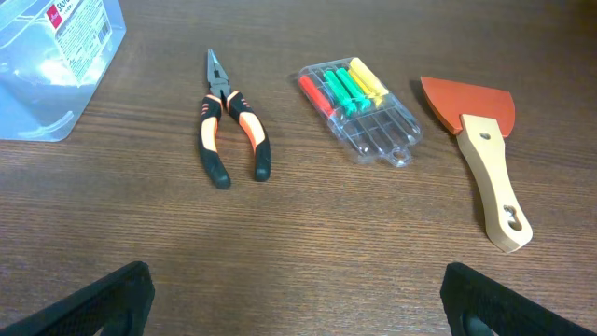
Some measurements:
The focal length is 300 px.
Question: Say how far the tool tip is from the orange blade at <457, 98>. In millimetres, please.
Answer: 285 mm

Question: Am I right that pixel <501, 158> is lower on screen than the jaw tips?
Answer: no

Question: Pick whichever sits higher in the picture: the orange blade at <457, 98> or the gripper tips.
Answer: the orange blade at <457, 98>

